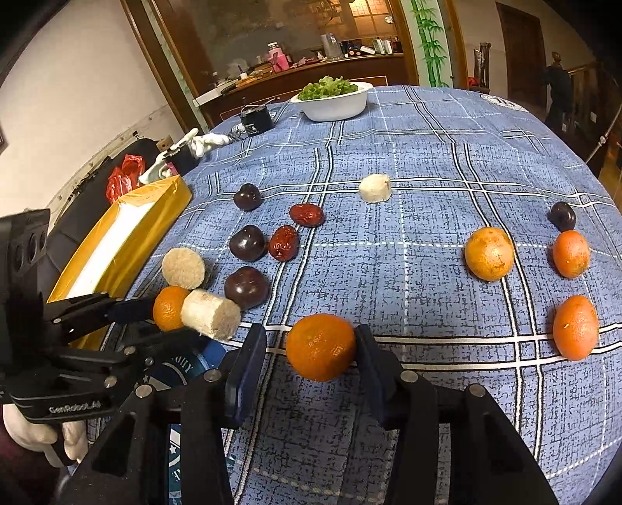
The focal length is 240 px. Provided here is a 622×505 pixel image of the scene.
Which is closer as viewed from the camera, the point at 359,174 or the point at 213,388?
the point at 213,388

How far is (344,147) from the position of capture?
0.780 feet

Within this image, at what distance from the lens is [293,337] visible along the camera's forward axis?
10.9 centimetres

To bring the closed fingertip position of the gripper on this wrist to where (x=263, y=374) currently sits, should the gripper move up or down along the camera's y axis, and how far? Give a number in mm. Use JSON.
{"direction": "down", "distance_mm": 24}

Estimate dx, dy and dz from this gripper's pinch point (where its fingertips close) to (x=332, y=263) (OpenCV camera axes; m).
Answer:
(0.016, -0.039, 0.033)

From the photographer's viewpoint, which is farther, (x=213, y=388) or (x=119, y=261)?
(x=119, y=261)

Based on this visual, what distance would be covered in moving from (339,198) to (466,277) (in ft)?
0.427

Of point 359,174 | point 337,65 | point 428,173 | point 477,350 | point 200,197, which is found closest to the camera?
point 477,350

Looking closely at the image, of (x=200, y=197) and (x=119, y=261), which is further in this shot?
(x=200, y=197)

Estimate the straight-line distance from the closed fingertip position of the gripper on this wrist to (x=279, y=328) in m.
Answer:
0.021

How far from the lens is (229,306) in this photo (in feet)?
0.454

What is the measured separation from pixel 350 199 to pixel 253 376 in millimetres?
169

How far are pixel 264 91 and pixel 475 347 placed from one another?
1.324 metres

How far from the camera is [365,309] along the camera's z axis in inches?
5.23

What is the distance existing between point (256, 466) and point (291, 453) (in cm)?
2.2

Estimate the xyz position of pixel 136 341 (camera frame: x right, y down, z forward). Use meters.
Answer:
(-0.101, 0.043, 0.109)

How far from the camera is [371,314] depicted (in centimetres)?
13.0

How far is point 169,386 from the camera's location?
133 mm

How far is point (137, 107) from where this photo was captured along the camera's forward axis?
1.081 m

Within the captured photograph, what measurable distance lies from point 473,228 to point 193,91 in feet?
5.352

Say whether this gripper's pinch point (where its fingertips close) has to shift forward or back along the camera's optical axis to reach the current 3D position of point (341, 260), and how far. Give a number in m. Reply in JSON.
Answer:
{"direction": "forward", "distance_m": 0.031}

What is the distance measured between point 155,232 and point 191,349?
0.596ft

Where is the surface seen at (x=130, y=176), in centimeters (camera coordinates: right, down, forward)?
(-72.2, -37.2, 72.4)

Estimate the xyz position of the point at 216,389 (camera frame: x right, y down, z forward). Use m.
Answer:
(-0.031, 0.041, 0.069)

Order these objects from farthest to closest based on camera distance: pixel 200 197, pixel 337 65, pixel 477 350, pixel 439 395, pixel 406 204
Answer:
pixel 337 65 → pixel 200 197 → pixel 406 204 → pixel 477 350 → pixel 439 395

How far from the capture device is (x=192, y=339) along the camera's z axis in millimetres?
137

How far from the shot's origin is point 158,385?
135 millimetres
